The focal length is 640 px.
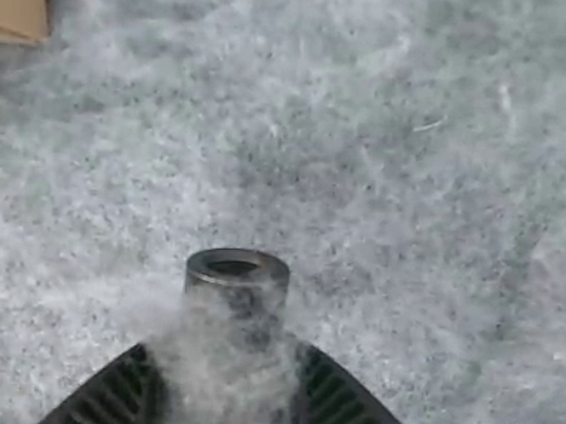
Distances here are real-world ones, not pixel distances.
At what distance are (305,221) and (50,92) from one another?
6.2 cm

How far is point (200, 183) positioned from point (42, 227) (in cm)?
3.7

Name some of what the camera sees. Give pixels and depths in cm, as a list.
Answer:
- dark sleeve (237, 281): 10.9 cm

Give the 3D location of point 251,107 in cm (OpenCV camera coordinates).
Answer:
(-0.7, -2.2, 13.9)

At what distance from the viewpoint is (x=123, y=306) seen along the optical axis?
145 millimetres

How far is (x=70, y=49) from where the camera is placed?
5.43 inches

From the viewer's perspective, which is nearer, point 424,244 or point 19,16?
point 19,16

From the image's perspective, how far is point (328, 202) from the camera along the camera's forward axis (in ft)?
0.464

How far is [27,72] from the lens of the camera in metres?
0.138

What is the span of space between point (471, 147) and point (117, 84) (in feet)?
0.252

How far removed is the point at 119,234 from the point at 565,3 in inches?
4.16

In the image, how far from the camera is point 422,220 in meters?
0.142

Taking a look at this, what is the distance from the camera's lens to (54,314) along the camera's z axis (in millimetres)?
145

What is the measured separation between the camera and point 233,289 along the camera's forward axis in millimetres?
109

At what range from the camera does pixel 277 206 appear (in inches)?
5.59

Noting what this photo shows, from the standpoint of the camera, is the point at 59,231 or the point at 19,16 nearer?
the point at 19,16

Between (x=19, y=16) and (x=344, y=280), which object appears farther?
(x=344, y=280)

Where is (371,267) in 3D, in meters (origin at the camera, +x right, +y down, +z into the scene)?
(0.020, 0.012, 0.143)
